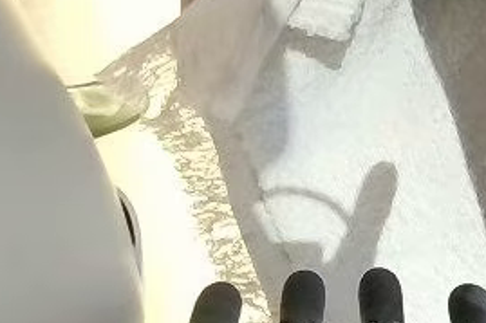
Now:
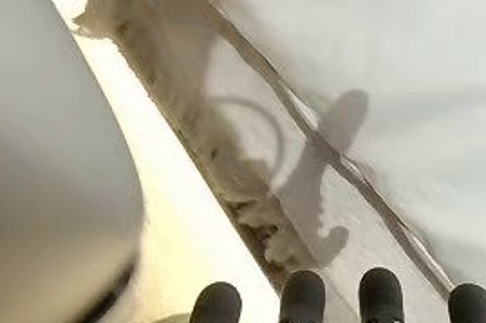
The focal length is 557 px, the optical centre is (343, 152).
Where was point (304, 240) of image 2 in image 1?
out of view
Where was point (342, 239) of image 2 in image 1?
out of view
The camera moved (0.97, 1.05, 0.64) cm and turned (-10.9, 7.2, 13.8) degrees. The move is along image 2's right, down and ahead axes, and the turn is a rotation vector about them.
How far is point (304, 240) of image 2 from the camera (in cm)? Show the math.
Match in image 1: out of view, so can't triangulate
Estimated depth: about 32.4 cm
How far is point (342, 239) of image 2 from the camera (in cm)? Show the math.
Match in image 1: out of view, so can't triangulate
Estimated depth: about 31.7 cm
